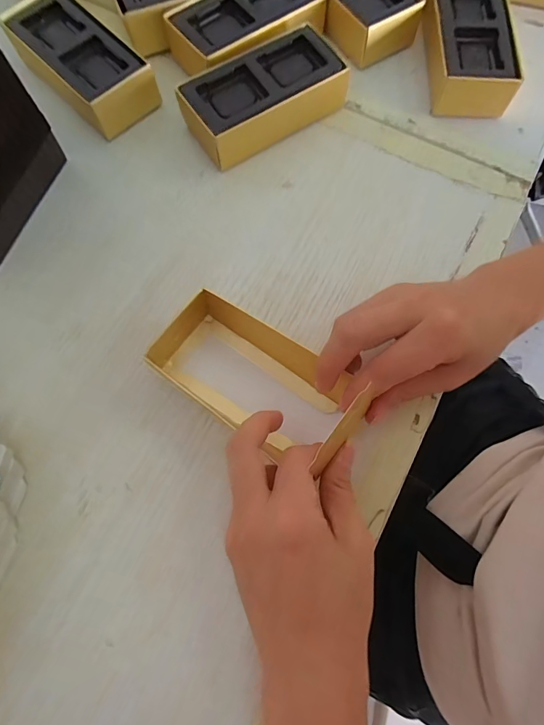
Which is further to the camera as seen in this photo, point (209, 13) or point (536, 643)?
point (209, 13)

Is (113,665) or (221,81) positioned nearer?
(113,665)

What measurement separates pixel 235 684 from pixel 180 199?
309 millimetres

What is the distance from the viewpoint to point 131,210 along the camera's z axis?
0.980 ft

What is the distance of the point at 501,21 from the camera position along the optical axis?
30.2 centimetres

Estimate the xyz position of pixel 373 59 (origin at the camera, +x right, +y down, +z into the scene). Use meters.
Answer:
(0.082, -0.242, 0.325)

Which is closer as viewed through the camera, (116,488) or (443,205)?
(116,488)

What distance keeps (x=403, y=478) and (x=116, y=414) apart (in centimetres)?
18.2

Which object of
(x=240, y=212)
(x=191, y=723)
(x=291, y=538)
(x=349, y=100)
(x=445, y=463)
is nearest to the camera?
(x=291, y=538)

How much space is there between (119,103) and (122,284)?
0.134 metres

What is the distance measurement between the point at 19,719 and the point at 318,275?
0.312 meters

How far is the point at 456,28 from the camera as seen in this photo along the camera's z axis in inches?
11.97

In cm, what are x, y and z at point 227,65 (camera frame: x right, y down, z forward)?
(-3.1, -21.2, 29.6)

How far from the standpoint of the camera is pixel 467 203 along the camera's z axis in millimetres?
293

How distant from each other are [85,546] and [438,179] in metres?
0.346

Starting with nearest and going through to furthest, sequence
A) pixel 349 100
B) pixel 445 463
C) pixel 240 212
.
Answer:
pixel 240 212
pixel 349 100
pixel 445 463

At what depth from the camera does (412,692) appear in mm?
353

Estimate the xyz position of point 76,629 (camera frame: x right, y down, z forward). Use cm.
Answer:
(-11.0, 15.0, 21.8)

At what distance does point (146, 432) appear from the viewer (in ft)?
0.810

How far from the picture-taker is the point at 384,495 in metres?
0.232

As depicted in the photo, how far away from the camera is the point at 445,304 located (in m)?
0.195

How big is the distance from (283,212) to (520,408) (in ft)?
1.000

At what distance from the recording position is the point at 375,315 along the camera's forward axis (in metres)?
0.194
